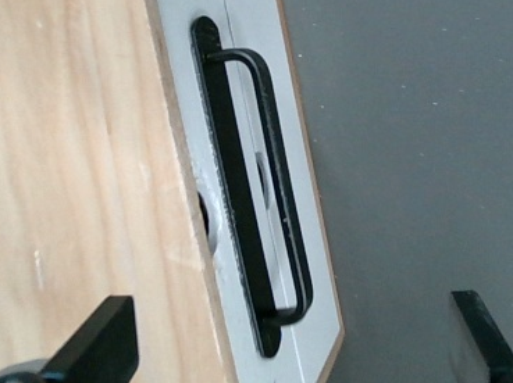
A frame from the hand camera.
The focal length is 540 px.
In camera coordinates, the handle at (x=210, y=57) has a depth of 11.7 inches.
The true width of the handle at (x=210, y=57) is 1.4 inches.
End to end, the handle at (x=210, y=57) spans about 6.5 inches.
